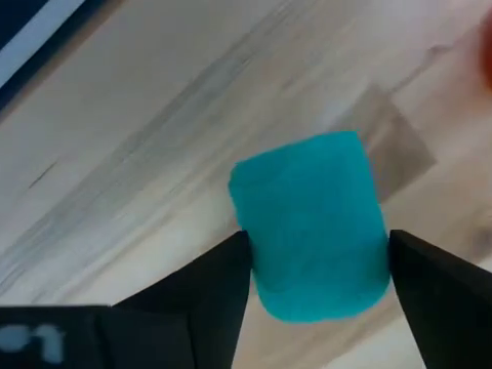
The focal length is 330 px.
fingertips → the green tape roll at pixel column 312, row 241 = 1 cm.
